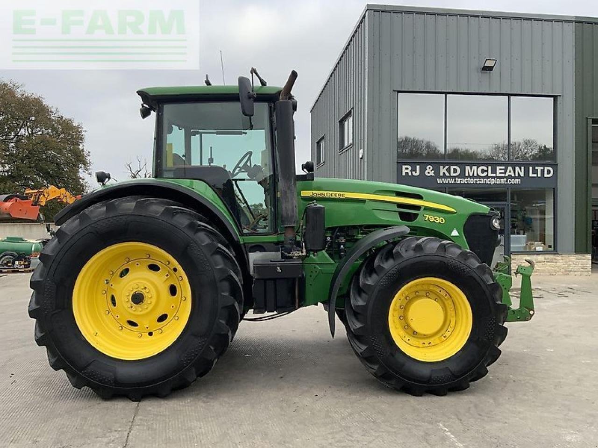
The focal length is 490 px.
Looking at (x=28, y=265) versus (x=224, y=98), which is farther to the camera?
(x=28, y=265)

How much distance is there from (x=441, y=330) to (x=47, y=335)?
10.2 feet

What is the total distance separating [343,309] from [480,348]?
50.0 inches

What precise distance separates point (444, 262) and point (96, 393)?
9.70 feet

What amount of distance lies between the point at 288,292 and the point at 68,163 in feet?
109

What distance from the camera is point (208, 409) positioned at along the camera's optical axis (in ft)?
12.0

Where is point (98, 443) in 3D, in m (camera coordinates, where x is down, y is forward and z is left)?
(1.40, 3.11, 1.27)

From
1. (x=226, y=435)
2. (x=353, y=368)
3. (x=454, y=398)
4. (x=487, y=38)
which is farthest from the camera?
(x=487, y=38)

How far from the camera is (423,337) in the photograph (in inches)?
160

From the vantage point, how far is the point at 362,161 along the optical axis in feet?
42.3

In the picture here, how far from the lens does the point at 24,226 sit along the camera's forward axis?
24.5 m

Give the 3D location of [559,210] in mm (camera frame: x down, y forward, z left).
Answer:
(-357, 13117, -7001)

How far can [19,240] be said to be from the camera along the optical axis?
606 inches

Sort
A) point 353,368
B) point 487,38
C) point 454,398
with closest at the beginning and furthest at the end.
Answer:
point 454,398
point 353,368
point 487,38

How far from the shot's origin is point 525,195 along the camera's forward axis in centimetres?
1320

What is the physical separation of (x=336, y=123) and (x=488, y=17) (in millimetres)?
5645

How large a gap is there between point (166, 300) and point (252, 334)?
90.6 inches

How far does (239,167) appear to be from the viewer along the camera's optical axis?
4.34 m

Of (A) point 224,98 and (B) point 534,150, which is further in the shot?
(B) point 534,150

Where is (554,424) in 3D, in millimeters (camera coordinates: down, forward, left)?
(1407, 3420, -1786)

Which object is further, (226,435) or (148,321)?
(148,321)

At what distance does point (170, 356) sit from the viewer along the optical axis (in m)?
3.77

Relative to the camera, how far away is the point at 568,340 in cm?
590
